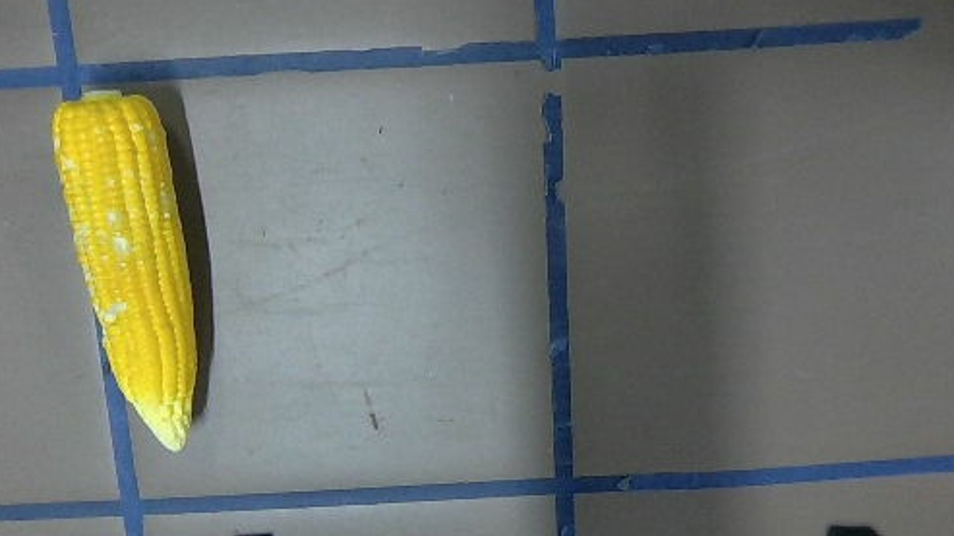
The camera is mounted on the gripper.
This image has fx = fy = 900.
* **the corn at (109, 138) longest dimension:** 0.18 m
